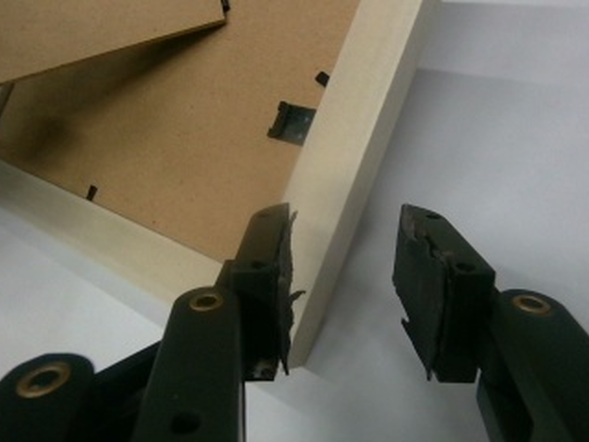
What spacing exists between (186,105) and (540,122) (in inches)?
6.12

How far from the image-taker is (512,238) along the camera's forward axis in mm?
143

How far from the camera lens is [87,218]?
0.599 ft

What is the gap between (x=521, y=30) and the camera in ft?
0.663

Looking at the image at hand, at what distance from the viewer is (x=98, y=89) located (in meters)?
0.211

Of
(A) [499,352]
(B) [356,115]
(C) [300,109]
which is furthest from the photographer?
(C) [300,109]

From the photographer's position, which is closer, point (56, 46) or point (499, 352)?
point (499, 352)

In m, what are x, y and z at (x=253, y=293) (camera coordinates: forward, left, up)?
(0.074, 0.008, -0.013)

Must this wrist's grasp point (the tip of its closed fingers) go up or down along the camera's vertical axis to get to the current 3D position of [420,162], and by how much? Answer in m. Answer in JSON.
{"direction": "up", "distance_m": 0.032}

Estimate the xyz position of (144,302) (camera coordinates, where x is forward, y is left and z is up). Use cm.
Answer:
(17.2, 6.4, -3.5)

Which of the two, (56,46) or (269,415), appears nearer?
(269,415)

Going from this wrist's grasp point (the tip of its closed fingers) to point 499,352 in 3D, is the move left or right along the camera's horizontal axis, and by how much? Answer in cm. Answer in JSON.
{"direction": "right", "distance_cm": 2.1}

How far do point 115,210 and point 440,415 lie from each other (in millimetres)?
155

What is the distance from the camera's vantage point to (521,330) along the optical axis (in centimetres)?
6.0

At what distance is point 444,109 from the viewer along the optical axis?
0.187 m

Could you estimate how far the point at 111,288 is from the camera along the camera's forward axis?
7.17 inches

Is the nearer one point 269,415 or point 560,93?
point 269,415

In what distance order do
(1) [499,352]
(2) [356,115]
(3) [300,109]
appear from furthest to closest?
1. (3) [300,109]
2. (2) [356,115]
3. (1) [499,352]

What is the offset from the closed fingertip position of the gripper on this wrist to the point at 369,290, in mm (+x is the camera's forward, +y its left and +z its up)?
(36, -16, -19)

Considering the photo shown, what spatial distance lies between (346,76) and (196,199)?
78 mm

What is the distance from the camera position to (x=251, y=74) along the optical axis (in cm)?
17.3

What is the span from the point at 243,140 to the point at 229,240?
42mm

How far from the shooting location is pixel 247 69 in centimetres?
17.5

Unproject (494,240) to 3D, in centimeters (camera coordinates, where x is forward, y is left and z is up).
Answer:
(14.5, -7.3, -0.7)

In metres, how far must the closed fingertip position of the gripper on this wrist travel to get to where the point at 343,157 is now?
0.032

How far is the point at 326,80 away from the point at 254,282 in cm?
10.9

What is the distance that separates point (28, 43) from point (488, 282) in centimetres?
19.2
